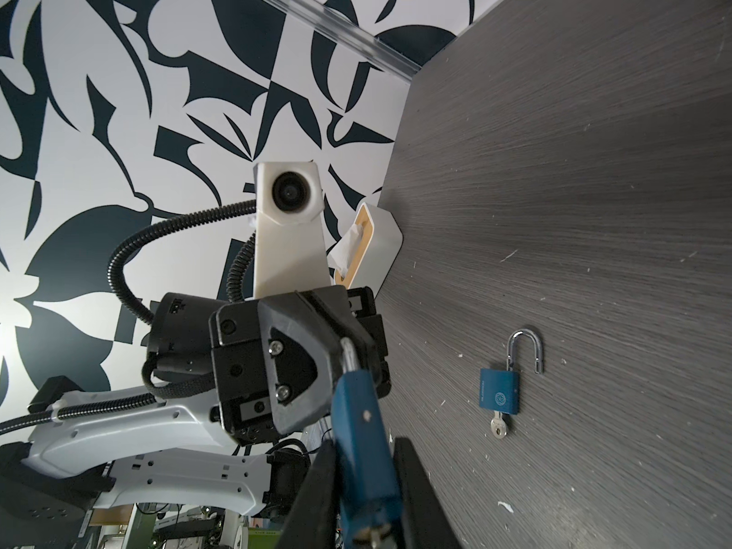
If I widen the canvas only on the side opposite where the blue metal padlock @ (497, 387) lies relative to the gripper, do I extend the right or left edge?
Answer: left
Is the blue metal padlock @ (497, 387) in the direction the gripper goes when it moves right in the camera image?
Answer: yes
